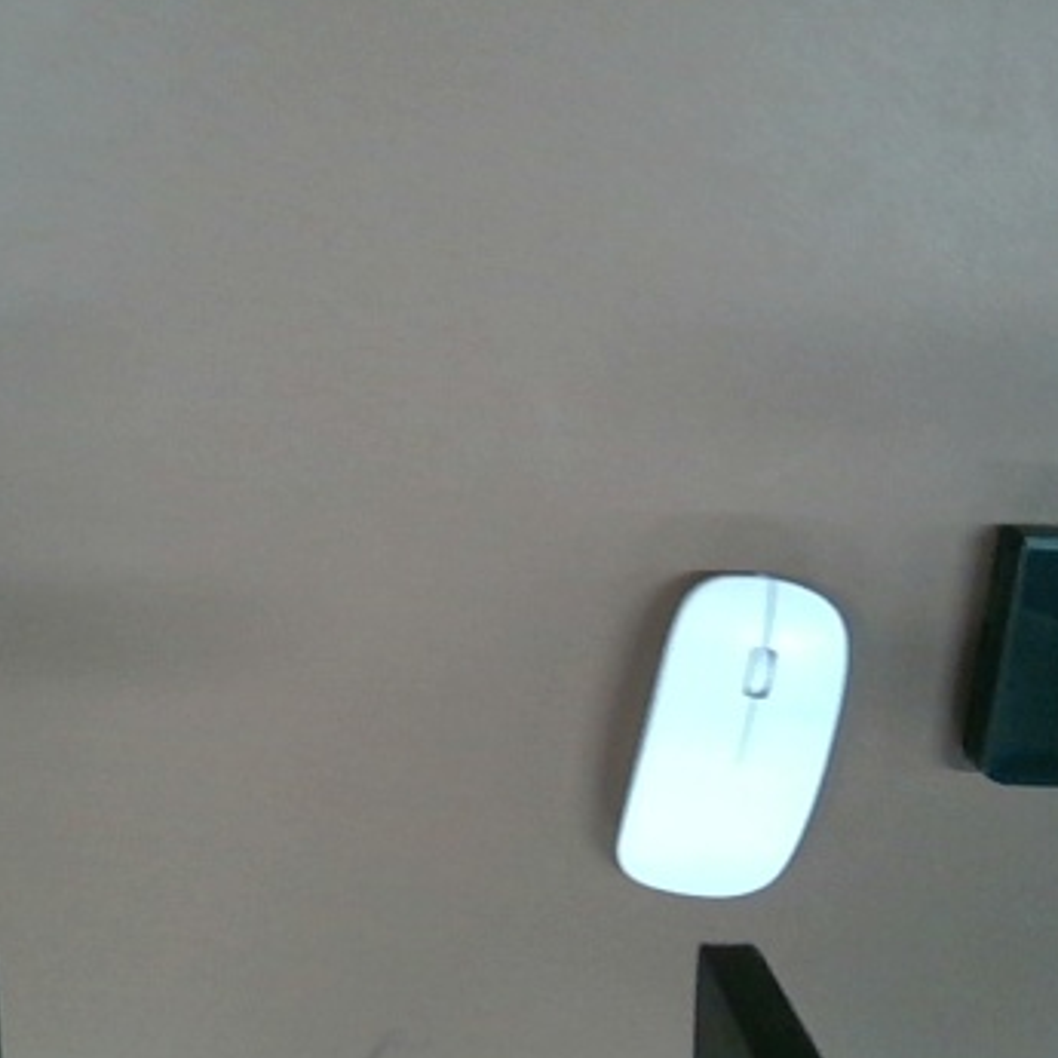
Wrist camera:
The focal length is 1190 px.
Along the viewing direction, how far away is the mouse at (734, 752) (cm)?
Depth: 36.4 cm.

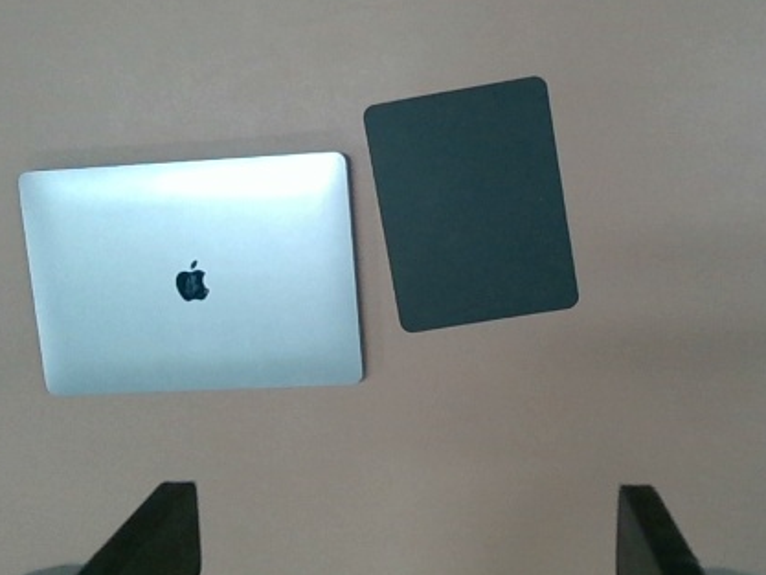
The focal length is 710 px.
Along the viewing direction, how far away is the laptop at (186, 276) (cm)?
Depth: 64.9 cm.

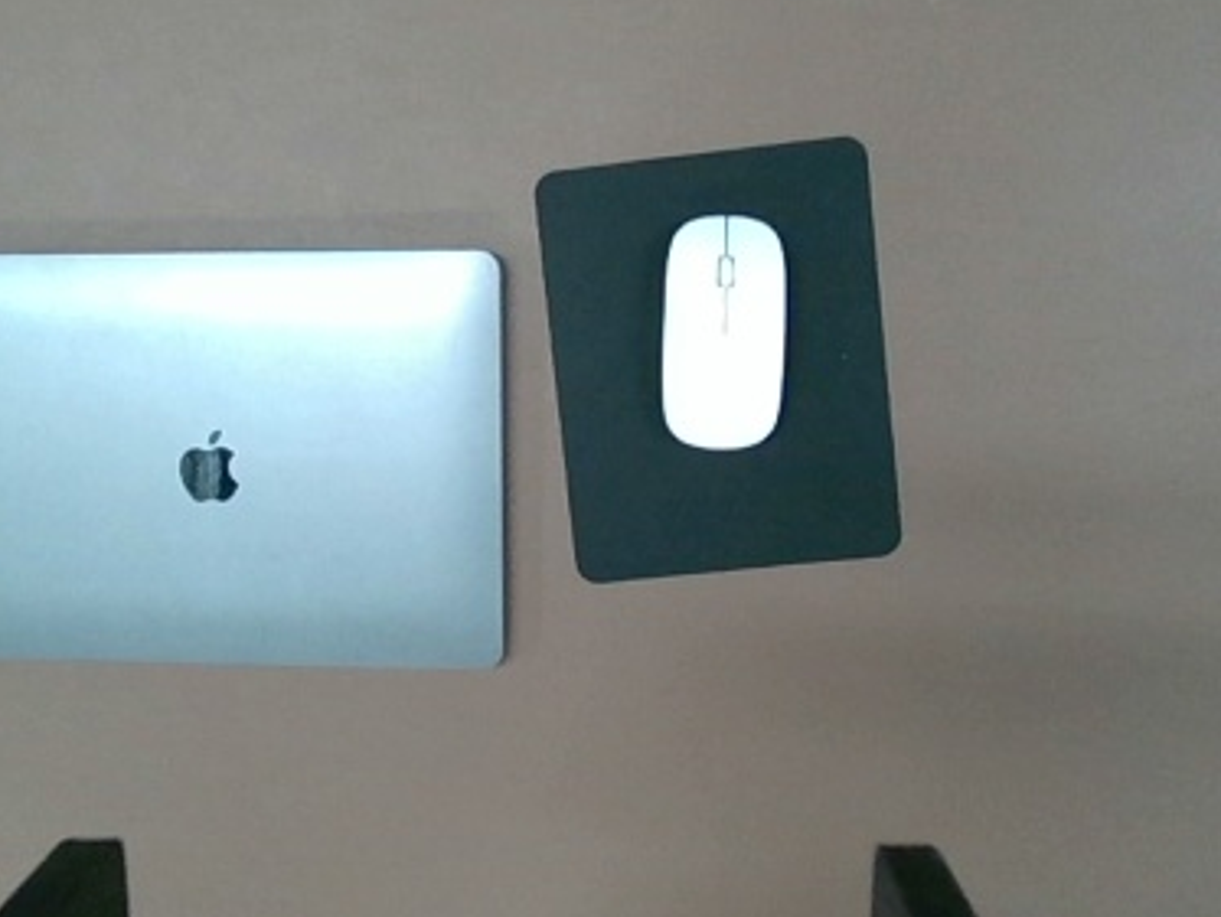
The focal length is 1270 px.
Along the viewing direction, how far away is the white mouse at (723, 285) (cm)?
Depth: 61.0 cm.

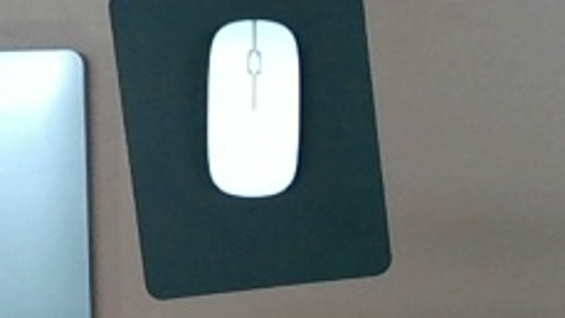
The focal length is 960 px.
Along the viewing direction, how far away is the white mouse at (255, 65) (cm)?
Depth: 60.9 cm.

